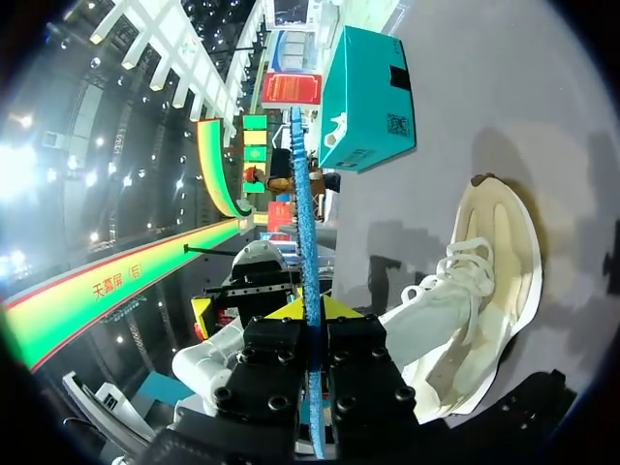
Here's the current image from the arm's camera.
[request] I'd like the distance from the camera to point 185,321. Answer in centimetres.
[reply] 576.9 centimetres
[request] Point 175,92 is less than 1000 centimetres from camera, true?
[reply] Yes
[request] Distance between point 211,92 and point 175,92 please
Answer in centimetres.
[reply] 182.0 centimetres
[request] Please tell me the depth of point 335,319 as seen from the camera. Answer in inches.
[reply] 3.4 inches
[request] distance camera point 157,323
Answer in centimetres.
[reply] 441.8 centimetres
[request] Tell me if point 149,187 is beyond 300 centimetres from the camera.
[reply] Yes
